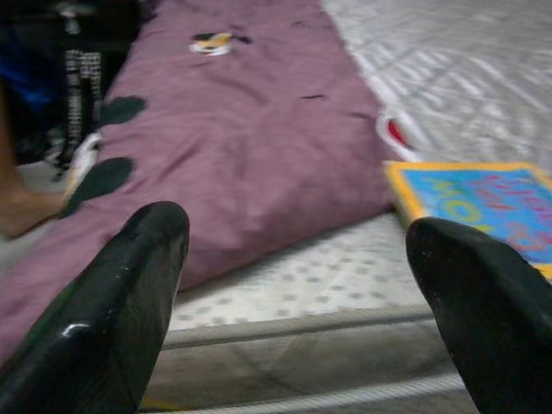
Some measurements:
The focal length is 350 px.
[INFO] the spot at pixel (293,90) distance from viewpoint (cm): 51.5
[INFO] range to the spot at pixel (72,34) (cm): 100.1
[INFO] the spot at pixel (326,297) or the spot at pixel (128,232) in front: spot at pixel (128,232)
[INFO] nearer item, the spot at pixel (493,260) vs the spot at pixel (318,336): spot at pixel (493,260)
